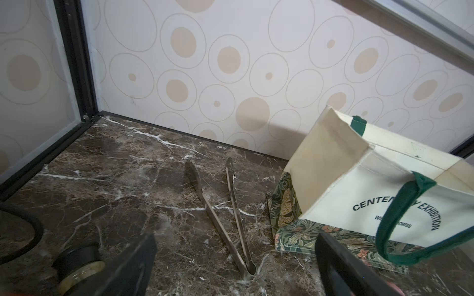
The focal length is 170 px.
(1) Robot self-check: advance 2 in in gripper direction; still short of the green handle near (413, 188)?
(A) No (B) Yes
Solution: (B) Yes
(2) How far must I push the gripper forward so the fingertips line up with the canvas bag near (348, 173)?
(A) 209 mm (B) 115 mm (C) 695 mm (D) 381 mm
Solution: (B) 115 mm
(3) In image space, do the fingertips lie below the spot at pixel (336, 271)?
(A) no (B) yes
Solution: (A) no
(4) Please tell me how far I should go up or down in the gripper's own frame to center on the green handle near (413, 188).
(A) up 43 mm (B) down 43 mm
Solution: (B) down 43 mm
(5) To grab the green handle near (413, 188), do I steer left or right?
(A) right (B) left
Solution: (A) right
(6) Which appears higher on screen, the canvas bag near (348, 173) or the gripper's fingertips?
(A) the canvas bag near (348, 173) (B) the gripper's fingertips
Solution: (A) the canvas bag near (348, 173)
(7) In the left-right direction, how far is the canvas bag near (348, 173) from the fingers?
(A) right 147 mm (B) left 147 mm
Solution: (A) right 147 mm
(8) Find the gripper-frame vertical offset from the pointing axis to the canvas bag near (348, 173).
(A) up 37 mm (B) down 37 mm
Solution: (B) down 37 mm
